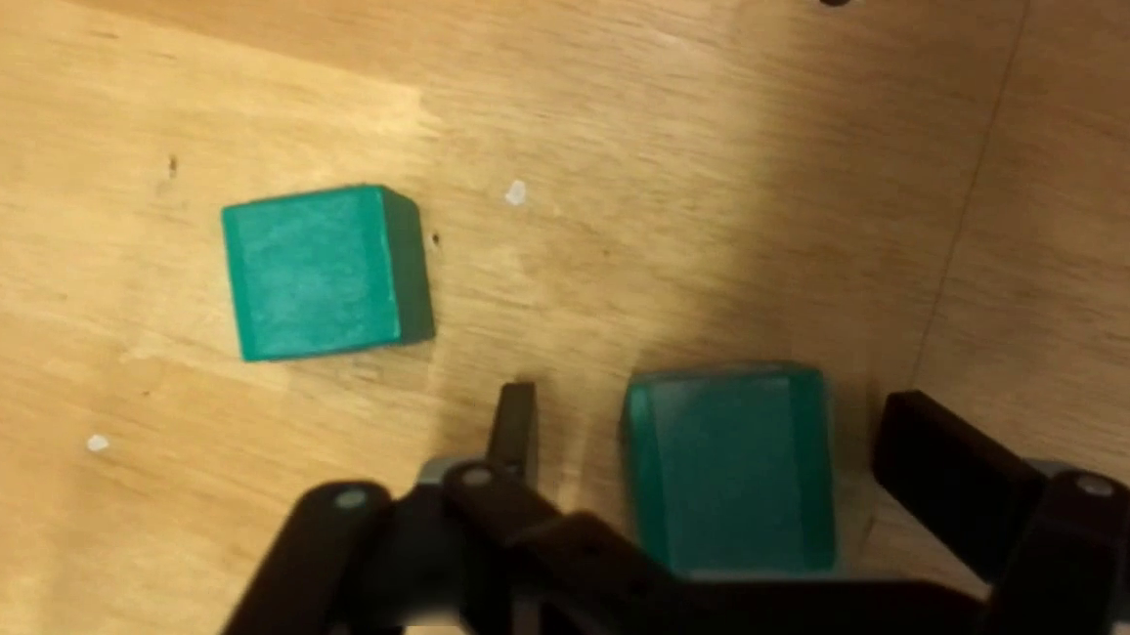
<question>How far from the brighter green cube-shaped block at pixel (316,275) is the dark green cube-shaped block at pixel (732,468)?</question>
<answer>About 9.0 centimetres, straight-line.</answer>
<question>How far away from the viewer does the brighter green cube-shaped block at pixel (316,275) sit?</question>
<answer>Estimated at 14.4 centimetres.</answer>
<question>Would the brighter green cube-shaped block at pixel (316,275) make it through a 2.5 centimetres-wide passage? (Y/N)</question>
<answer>N.</answer>
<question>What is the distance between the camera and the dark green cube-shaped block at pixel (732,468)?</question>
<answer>Roughly 13.5 centimetres.</answer>
